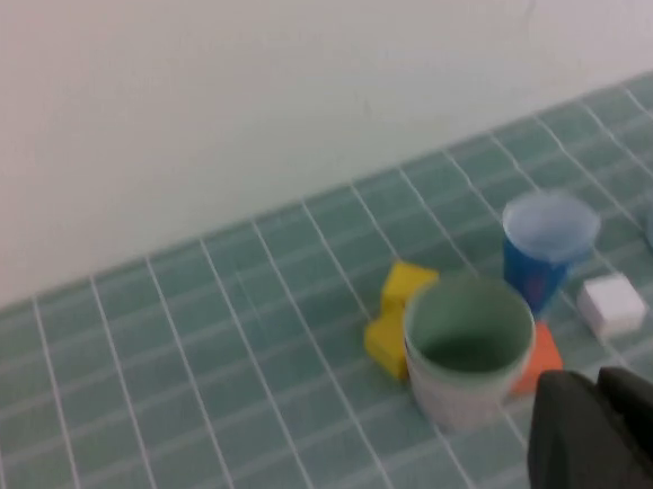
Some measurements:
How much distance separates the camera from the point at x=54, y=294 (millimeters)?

605 mm.

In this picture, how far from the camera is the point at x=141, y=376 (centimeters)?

54.4 cm.

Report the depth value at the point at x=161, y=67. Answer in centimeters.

49.1 cm.

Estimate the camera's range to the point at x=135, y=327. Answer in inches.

22.7 in.

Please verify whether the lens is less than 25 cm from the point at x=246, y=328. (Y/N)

N.

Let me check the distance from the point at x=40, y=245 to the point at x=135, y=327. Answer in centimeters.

10.3 cm.

